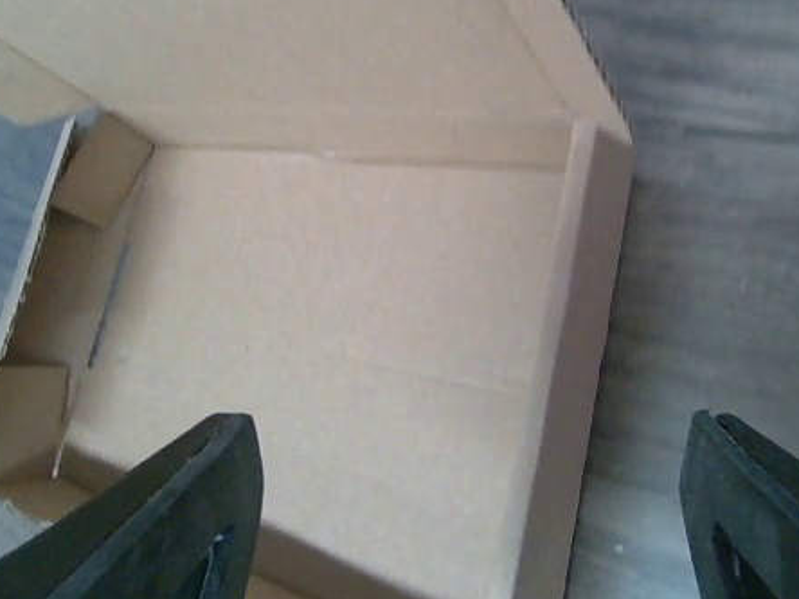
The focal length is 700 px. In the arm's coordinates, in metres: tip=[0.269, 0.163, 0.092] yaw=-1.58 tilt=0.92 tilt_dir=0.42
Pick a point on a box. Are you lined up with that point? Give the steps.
Box: at (330, 220)
Spot straight below the gripper: (640, 463)
Error right in the image ≈ -0.095 m
Error up in the image ≈ 0.075 m
Image right, in the arm's axes = (cos(yaw), sin(yaw)) = (cos(-1.58), sin(-1.58)) = (-0.009, -1.000)
Image up, in the arm's axes = (-sin(yaw), cos(yaw)) = (1.000, -0.009)
Move = error right × image right + error up × image up = -0.095 × (-0.009, -1.000) + 0.075 × (1.000, -0.009) = (0.076, 0.094) m
Goal = tip + move = (0.269, 0.163) + (0.076, 0.094) = (0.345, 0.257) m
Length of the move = √(0.076² + 0.094²) = 0.121 m
Lined up (within 0.02 m)? 0.121 ≥ 0.02, so no
